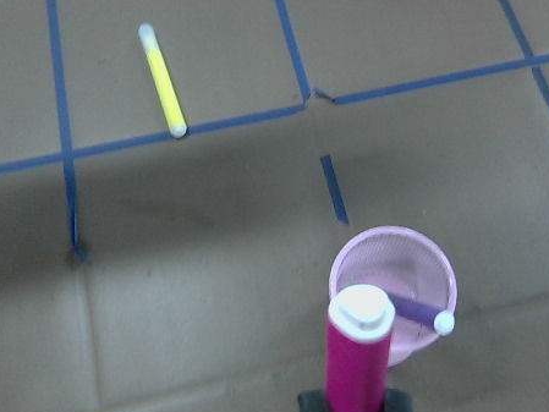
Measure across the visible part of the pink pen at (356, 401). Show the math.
Physical size ≈ 1.4 cm
Opposite edges: (328, 401), (382, 402)
Apparent size = √((382 - 328)² + (402 - 401)²) = 54 px
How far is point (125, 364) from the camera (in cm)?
46.9
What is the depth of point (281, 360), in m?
0.474
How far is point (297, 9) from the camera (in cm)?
61.2
